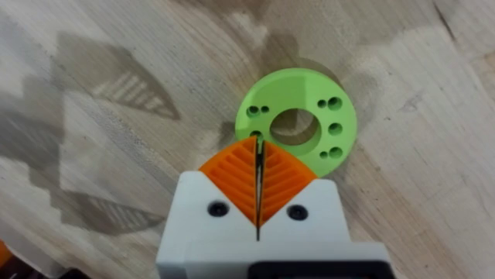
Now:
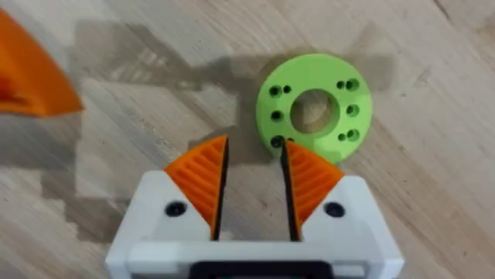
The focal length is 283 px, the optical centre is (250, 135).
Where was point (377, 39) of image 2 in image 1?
[367, 57]
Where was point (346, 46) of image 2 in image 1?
[331, 62]
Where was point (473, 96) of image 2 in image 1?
[465, 125]
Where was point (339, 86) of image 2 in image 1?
[320, 105]
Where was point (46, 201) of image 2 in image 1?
[36, 187]
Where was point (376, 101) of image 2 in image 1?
[359, 122]
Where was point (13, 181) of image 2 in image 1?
[6, 164]
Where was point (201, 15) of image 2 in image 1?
[176, 19]
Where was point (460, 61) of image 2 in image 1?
[458, 88]
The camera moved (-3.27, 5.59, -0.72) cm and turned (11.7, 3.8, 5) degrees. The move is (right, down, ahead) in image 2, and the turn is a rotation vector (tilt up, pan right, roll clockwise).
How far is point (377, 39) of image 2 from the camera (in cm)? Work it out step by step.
In image 1: (367, 57)
Lens distortion: small
Corrected for the turn = (367, 57) rotated by (-11.7, -3.8, -5) degrees = (337, 109)
Shift in y = 109 - 39 = 70 px
Pixels from centre = 109 - 135 = -26 px
Depth = (focal length * move down - pixels from centre * move ahead) / shift = (283 * 5.59 - (-26) * (-0.72)) / 70 = (1581.97 - 18.72) / 70 = 1563.25 / 70 = 22.3 cm
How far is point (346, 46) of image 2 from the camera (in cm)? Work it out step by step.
In image 1: (331, 62)
Lens distortion: small
Corrected for the turn = (331, 62) rotated by (-11.7, -3.8, -5) degrees = (305, 116)
Shift in y = 116 - 46 = 70 px
Pixels from centre = 116 - 135 = -19 px
Depth = (focal length * move down - pixels from centre * move ahead) / shift = (283 * 5.59 - (-19) * (-0.72)) / 70 = (1581.97 - 13.68) / 70 = 1568.29 / 70 = 22.4 cm
